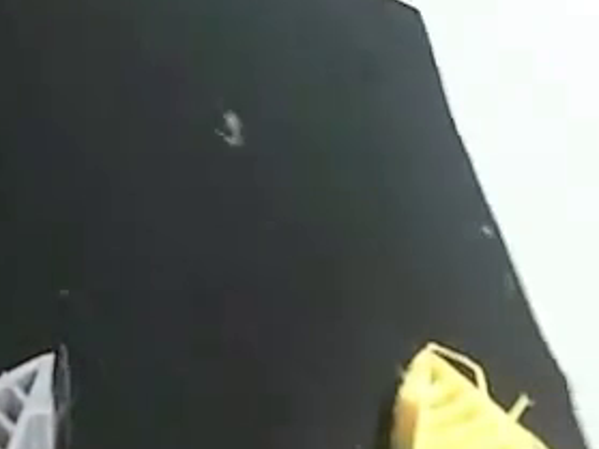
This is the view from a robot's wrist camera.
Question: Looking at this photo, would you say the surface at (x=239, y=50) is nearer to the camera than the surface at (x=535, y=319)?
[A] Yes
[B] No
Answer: [A]

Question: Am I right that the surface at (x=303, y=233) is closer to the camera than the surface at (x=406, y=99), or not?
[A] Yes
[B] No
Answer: [A]

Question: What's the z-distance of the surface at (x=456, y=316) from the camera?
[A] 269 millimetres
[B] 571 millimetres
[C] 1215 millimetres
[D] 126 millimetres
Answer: [B]

